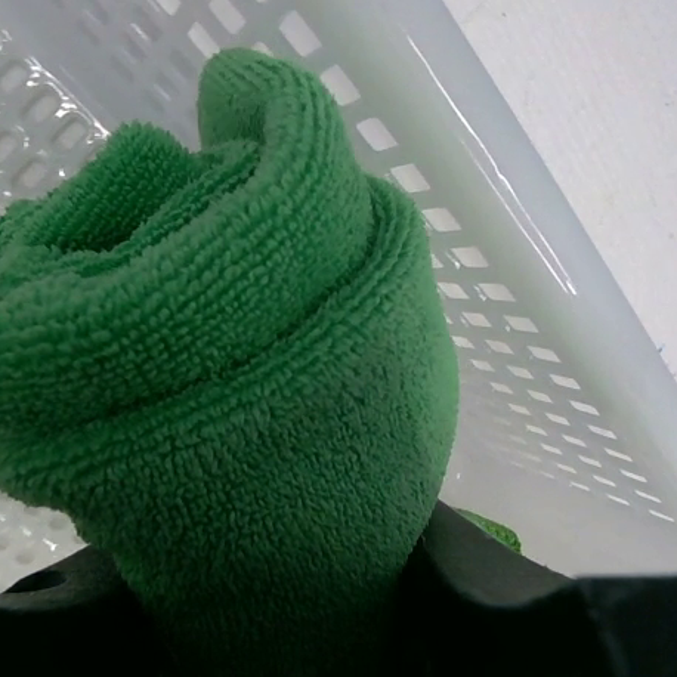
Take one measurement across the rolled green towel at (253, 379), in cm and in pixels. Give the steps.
Physical size: about 5.8 cm
Edge pixels: (72, 520), (428, 244)
Apparent size = sqrt((428 - 72)^2 + (520 - 244)^2) = 450 px
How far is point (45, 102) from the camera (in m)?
0.160
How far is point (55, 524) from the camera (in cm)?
19.8
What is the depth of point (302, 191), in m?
0.067
